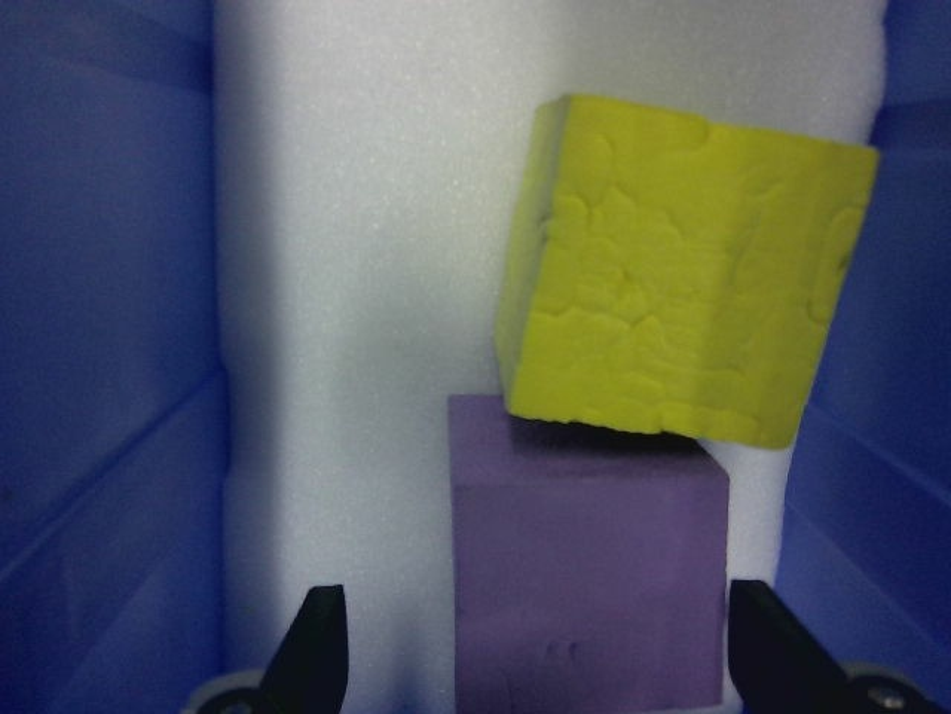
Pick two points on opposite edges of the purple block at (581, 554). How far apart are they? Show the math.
Actual span ≈ 5.7 cm
Edges: (455, 554), (724, 554)
Span in the image = 724 − 455 = 269 px
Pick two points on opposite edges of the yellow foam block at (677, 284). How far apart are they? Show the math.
Actual span ≈ 6.0 cm
Edges: (649, 432), (708, 122)
Span in the image = √((708 − 649)² + (432 − 122)²) = 316 px
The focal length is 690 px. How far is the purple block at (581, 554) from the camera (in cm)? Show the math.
Depth = focal length × actual span ÷ span in the image = 690 × 5.7 ÷ 269 = 14.6 cm
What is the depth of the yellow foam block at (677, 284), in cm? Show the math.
Depth = focal length × actual span ÷ span in the image = 690 × 6.0 ÷ 316 = 13.1 cm
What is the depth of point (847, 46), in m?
0.176
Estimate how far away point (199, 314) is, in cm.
17.6
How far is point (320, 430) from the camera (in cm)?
19.9
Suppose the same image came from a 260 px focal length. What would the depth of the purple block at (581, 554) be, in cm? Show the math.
Depth = focal length × actual span ÷ span in the image = 260 × 5.7 ÷ 269 = 5.5 cm
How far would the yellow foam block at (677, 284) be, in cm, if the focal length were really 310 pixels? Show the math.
Depth = focal length × actual span ÷ span in the image = 310 × 6.0 ÷ 316 = 5.9 cm
